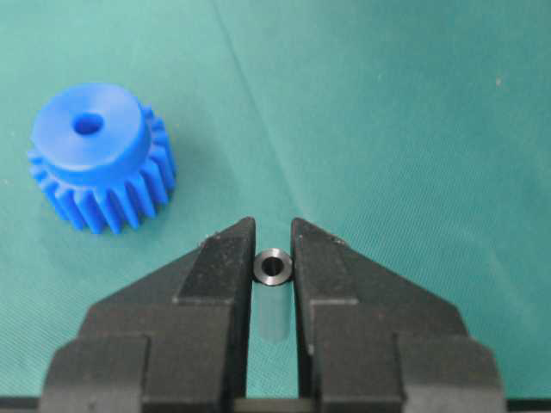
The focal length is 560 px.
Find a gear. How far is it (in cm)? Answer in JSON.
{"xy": [100, 157], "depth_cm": 24.1}
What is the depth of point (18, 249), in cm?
26.8
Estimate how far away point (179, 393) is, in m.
0.08
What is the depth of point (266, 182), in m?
0.28
